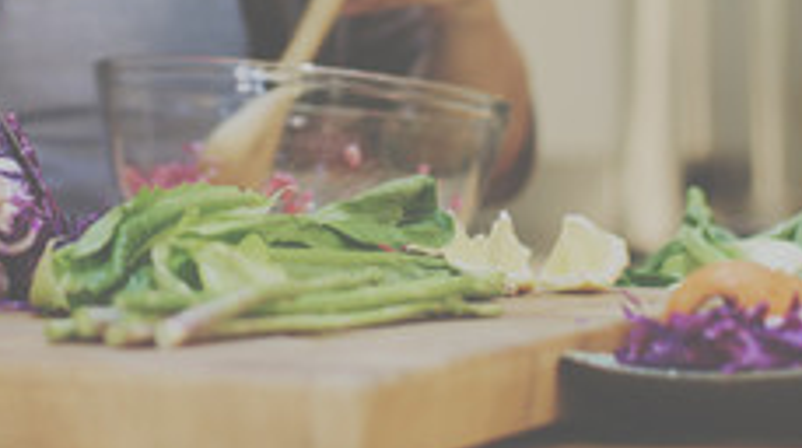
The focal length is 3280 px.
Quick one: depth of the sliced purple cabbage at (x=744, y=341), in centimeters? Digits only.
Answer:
149
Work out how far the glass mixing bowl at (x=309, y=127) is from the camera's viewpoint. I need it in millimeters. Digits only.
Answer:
2124
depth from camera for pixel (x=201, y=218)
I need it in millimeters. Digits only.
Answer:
1661
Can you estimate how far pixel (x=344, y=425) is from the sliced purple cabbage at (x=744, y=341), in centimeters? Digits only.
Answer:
21
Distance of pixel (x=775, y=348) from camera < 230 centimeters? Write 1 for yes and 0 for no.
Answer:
1
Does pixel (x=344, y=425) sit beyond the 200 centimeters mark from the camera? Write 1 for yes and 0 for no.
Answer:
0
